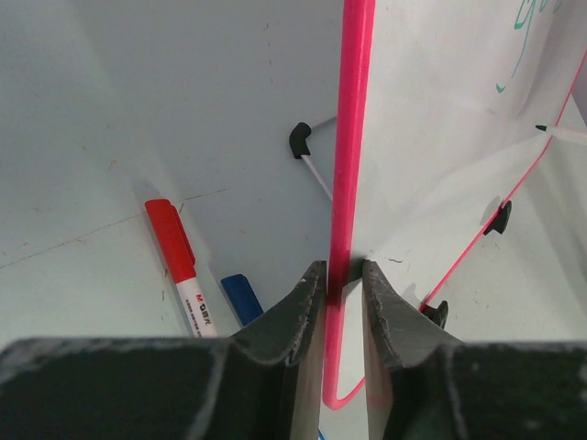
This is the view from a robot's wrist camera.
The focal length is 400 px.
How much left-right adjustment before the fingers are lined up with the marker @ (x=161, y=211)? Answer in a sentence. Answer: The left/right displacement of the marker @ (x=161, y=211) relative to the tool tip is 9.2 cm left.
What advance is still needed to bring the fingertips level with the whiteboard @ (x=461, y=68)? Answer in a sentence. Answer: The approach-axis offset between the TCP and the whiteboard @ (x=461, y=68) is 6.1 cm.
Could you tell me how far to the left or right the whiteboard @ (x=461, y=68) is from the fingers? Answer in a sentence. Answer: Measured sideways from the fingers, the position of the whiteboard @ (x=461, y=68) is 4.5 cm right.
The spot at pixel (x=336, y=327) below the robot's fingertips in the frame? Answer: Yes.
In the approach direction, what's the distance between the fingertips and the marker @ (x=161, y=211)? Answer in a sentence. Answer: In the pointing direction, the distance still to close between the jaws and the marker @ (x=161, y=211) is 4.9 cm.
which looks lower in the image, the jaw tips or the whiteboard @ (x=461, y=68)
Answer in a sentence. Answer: The jaw tips are lower in the image.
